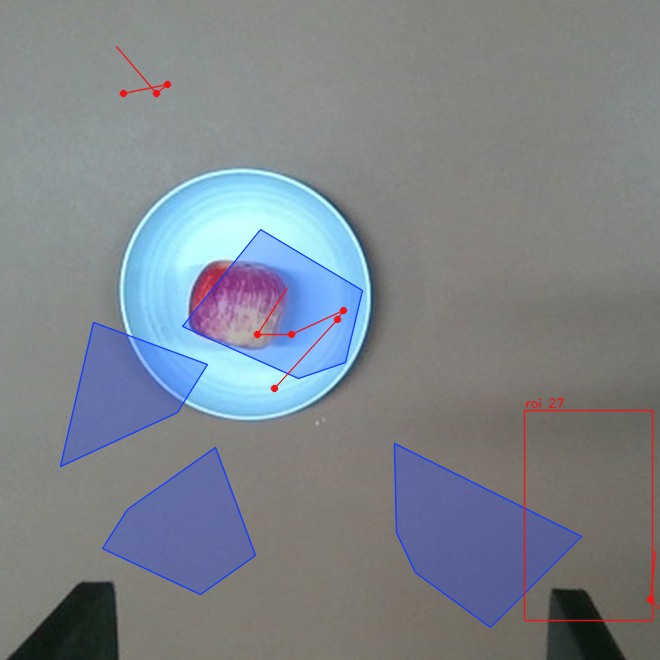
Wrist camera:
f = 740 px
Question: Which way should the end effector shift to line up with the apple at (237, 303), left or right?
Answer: Left

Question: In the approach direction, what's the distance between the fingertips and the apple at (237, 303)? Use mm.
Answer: 372 millimeters

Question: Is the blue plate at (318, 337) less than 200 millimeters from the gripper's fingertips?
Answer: No

